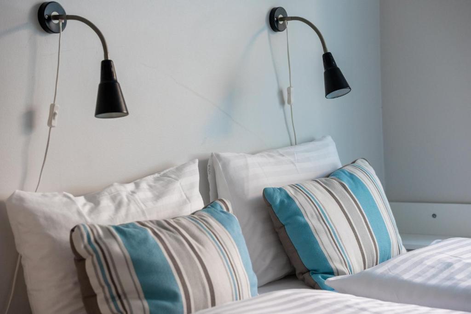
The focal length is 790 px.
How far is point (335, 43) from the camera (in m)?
3.192
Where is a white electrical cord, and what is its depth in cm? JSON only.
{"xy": [291, 83], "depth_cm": 289.8}
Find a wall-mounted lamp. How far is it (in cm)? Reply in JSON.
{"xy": [329, 61], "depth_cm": 266.4}
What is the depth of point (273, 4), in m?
2.846
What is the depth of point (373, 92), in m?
3.455
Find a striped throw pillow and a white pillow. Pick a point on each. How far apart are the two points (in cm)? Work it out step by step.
Striped throw pillow: at (335, 224), depth ~ 241.6 cm
White pillow: at (250, 187), depth ~ 250.5 cm
Difference across the image ~ 27.9 cm
Depth difference = 250.5 - 241.6 = 8.9 cm
Distance = sqrt(difference across the image**2 + depth difference**2) = sqrt(27.9**2 + 8.9**2) = 29.3 cm
